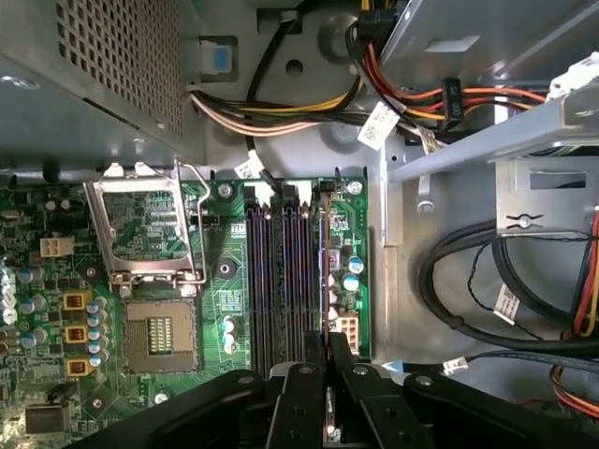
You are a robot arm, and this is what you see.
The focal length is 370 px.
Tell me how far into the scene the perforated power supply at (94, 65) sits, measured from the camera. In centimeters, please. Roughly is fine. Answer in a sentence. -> The z-distance from the camera to the perforated power supply at (94, 65) is 10 centimeters.
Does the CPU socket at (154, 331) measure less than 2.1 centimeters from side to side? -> no
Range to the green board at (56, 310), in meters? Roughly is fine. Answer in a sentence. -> The green board at (56, 310) lies at roughly 0.21 meters from the camera.
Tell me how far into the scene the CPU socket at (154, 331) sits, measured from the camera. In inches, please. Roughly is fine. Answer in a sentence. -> The CPU socket at (154, 331) sits 8 inches from the camera.
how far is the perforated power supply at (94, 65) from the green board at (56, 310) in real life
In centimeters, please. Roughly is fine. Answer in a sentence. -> The real-world distance between the green board at (56, 310) and the perforated power supply at (94, 65) is approximately 16 centimeters.
